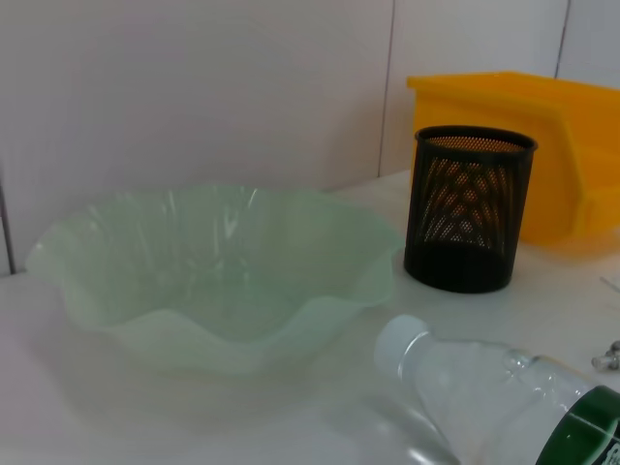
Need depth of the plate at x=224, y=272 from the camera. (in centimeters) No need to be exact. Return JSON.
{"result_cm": 42}
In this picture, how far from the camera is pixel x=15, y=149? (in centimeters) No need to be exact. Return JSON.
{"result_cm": 40}
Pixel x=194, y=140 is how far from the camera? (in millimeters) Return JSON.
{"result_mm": 490}
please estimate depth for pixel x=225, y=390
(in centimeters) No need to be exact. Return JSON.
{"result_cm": 31}
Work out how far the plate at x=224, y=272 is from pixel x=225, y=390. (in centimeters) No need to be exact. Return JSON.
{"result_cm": 13}
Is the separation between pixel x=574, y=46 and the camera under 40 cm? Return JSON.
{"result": false}
